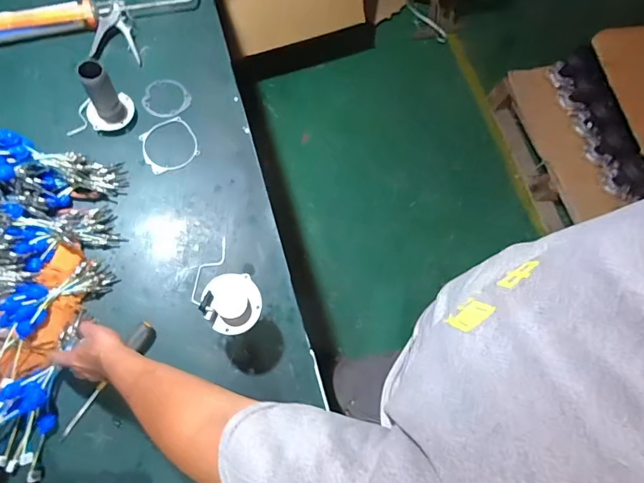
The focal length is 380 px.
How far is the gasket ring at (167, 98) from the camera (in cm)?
85.2
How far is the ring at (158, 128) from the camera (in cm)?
81.6
